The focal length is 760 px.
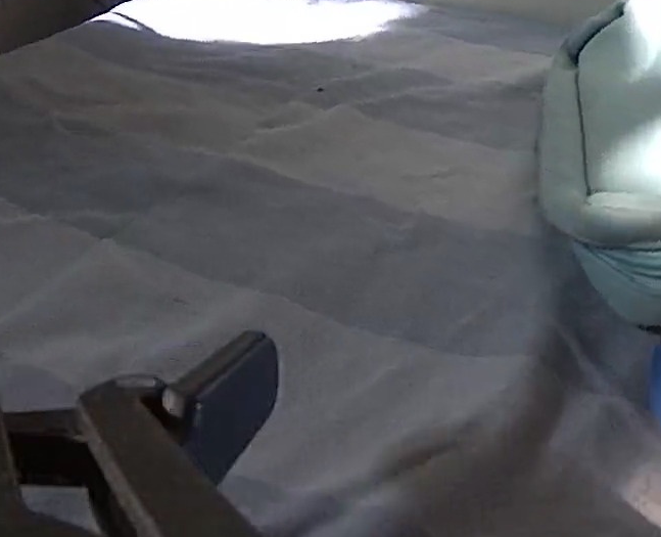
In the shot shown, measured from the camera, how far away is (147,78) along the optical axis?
37.1 centimetres

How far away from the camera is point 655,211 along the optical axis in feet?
0.609

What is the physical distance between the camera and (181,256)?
0.250 metres

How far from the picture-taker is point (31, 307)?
9.03 inches

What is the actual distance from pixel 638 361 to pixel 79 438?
158 millimetres

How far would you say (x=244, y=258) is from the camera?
0.249 metres

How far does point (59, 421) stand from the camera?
0.325ft

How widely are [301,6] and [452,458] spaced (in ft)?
1.150

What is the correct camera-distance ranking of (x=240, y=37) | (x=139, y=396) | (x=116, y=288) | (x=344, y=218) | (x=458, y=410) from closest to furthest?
1. (x=139, y=396)
2. (x=458, y=410)
3. (x=116, y=288)
4. (x=344, y=218)
5. (x=240, y=37)

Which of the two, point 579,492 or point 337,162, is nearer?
point 579,492

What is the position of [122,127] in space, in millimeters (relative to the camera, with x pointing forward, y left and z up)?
(328, 94, 60)

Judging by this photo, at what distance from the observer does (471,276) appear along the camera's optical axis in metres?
0.237

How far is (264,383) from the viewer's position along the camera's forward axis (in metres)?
0.137

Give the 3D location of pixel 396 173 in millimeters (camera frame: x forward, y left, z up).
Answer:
(290, -25, 36)

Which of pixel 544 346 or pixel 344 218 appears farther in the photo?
pixel 344 218

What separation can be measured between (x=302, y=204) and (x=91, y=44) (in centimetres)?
21.1

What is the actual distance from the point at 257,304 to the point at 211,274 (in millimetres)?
22

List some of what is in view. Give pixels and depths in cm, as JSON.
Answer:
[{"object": "wrinkled pale blue checked sheet", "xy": [92, 207], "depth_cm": 27.5}]
